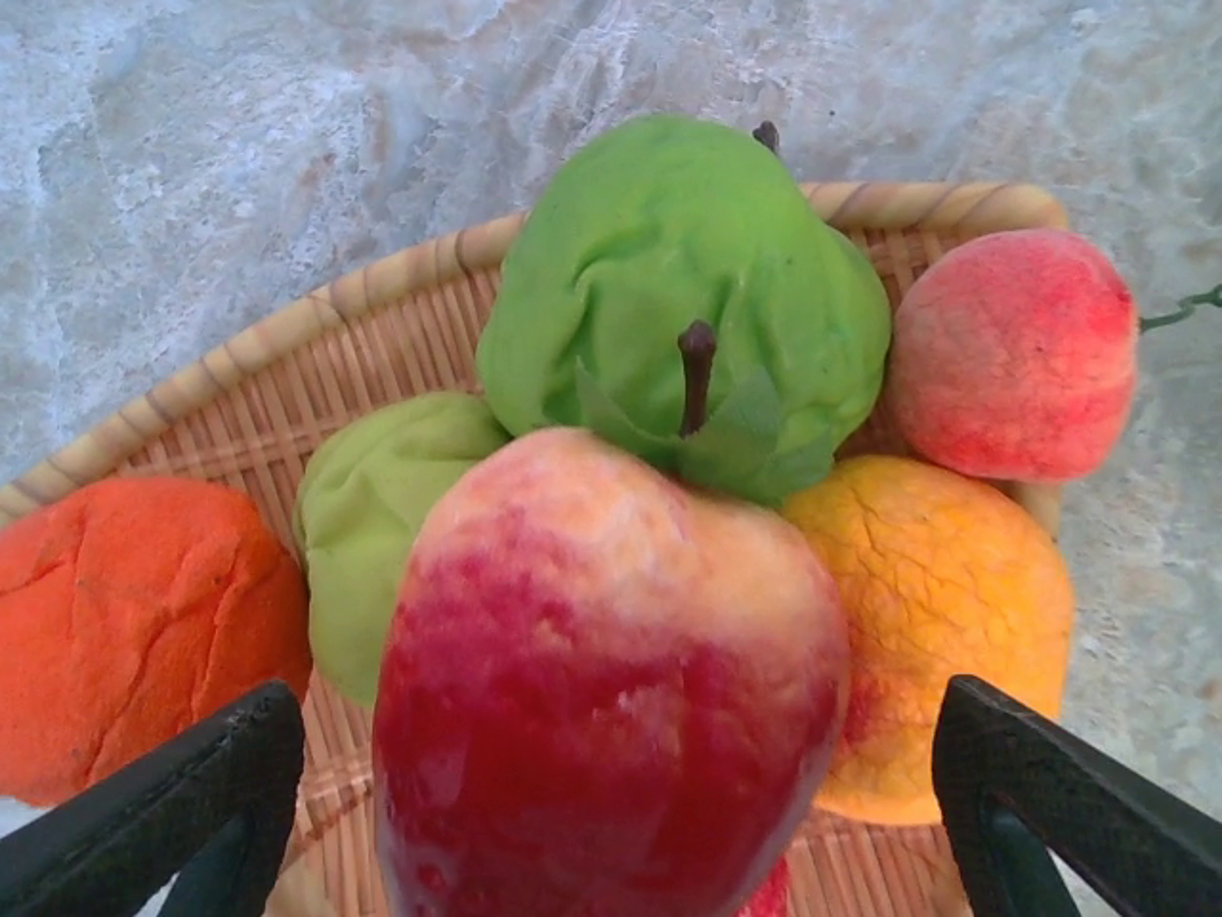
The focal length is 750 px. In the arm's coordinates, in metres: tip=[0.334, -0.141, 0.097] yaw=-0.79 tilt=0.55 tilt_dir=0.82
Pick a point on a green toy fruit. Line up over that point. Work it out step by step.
Green toy fruit: at (673, 224)
Where the gripper would land: (619, 719)
Gap right in the image ≈ 0.008 m
Gap up in the image ≈ 0.068 m
Image right, in the arm's axes = (cos(yaw), sin(yaw)) = (cos(-0.79), sin(-0.79)) = (0.704, -0.710)
Image up, in the arm's axes = (-sin(yaw), cos(yaw)) = (0.710, 0.704)
Move = gap right · image right + gap up · image up = 0.008 · (0.704, -0.710) + 0.068 · (0.710, 0.704) = (0.054, 0.042) m
Target = tip + move = (0.334, -0.141) + (0.054, 0.042) = (0.388, -0.099) m
Length of the move = √(0.054² + 0.042²) = 0.068 m
Lined up before the move (within 0.02 m)? 0.068 ≥ 0.02, so no
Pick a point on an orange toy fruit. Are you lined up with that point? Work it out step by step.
Orange toy fruit: at (951, 581)
Where the gripper would land: (619, 719)
Gap right in the image ≈ 0.050 m
Gap up in the image ≈ 0.015 m
Image right, in the arm's axes = (cos(yaw), sin(yaw)) = (cos(-0.79), sin(-0.79)) = (0.704, -0.710)
Image up, in the arm's axes = (-sin(yaw), cos(yaw)) = (0.710, 0.704)
Move = gap right · image right + gap up · image up = 0.050 · (0.704, -0.710) + 0.015 · (0.710, 0.704) = (0.046, -0.025) m
Target = tip + move = (0.334, -0.141) + (0.046, -0.025) = (0.380, -0.166) m
Length of the move = √(0.046² + (-0.025)²) = 0.052 m
Lined up (within 0.02 m)? 0.052 ≥ 0.02, so no
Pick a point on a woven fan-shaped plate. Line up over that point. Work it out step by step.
Woven fan-shaped plate: at (388, 333)
Where the gripper would land: (619, 719)
Gap right in the image ≈ -0.055 m
Gap up in the image ≈ 0.069 m
Image right, in the arm's axes = (cos(yaw), sin(yaw)) = (cos(-0.79), sin(-0.79)) = (0.704, -0.710)
Image up, in the arm's axes = (-sin(yaw), cos(yaw)) = (0.710, 0.704)
Move = gap right · image right + gap up · image up = -0.055 · (0.704, -0.710) + 0.069 · (0.710, 0.704) = (0.010, 0.088) m
Target = tip + move = (0.334, -0.141) + (0.010, 0.088) = (0.344, -0.053) m
Length of the move = √(0.010² + 0.088²) = 0.089 m
Lined up before the move (within 0.02 m)? 0.089 ≥ 0.02, so no
